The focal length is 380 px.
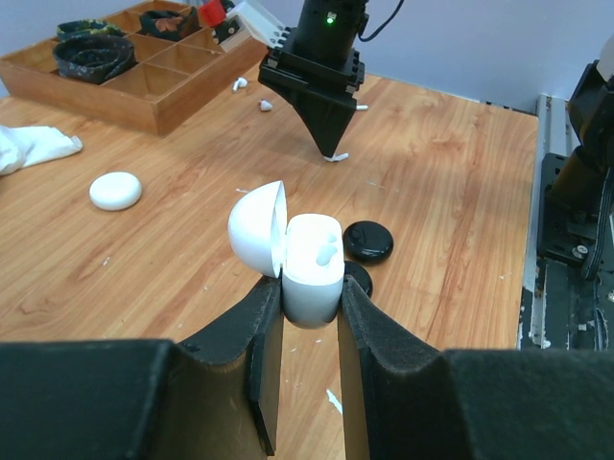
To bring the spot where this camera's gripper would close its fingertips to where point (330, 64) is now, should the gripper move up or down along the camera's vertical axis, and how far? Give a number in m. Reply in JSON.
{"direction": "up", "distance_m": 0.178}

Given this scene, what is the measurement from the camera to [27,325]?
290 millimetres

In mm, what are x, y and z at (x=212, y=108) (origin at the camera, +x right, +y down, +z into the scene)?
(-145, -180, 538)

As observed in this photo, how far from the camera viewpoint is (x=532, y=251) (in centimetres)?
38.0

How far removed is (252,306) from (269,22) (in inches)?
13.44

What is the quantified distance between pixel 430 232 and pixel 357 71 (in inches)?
7.08

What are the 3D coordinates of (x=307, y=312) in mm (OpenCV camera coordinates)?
(-2, 26, 122)

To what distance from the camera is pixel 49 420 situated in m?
0.030

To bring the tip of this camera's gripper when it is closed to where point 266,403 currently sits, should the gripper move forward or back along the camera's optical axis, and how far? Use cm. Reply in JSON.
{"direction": "back", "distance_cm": 5.6}

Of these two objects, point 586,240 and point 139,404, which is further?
point 586,240

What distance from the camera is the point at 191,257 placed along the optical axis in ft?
1.139

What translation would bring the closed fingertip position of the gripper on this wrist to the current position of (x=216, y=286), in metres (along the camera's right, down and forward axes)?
(-0.084, 0.028, 0.178)

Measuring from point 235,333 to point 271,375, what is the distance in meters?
0.026

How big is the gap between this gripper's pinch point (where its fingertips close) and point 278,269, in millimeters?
29

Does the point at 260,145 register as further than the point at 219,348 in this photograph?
Yes

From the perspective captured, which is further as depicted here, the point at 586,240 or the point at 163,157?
the point at 163,157

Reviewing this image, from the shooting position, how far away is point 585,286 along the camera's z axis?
0.350m

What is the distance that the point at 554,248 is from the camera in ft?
1.226

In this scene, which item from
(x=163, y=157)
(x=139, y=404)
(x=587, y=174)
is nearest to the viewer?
(x=139, y=404)

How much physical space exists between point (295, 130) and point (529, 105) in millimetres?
450

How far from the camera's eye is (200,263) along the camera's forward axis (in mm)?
343

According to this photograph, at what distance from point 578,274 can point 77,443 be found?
0.435m

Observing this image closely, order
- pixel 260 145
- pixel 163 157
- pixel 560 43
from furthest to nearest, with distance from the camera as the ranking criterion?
1. pixel 560 43
2. pixel 260 145
3. pixel 163 157

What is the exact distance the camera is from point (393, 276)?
1.136 ft

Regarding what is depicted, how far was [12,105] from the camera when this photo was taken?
1.676 ft

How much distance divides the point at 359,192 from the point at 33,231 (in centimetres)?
33.3

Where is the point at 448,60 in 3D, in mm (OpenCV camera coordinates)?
(247, -315, 678)
